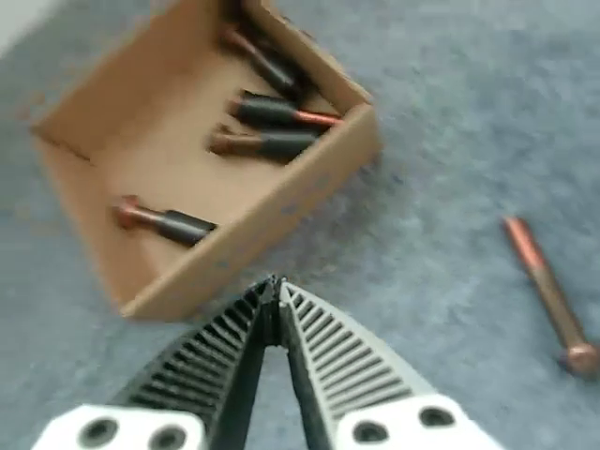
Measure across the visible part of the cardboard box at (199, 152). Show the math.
True size ≈ 14.8 cm
Opposite edges: (113, 53), (276, 240)
Size in pixels = √((276 - 113)² + (240 - 53)²) = 248 px
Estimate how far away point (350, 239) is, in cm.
23.1
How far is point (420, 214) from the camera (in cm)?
22.2
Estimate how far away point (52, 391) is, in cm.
26.6
